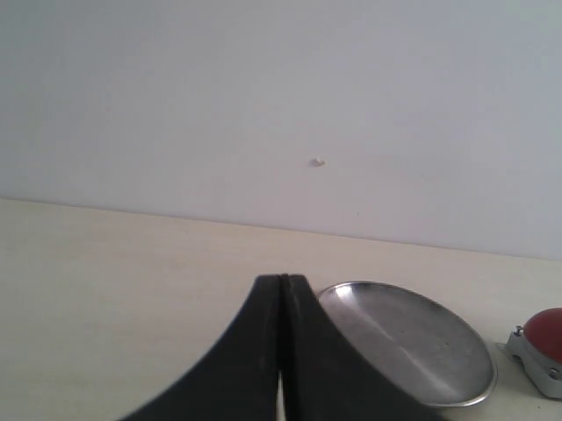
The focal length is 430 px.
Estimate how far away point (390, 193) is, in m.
0.73
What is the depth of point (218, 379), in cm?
6.9
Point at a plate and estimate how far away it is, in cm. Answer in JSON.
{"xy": [413, 337], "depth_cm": 49.8}
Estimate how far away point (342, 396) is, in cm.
6.4
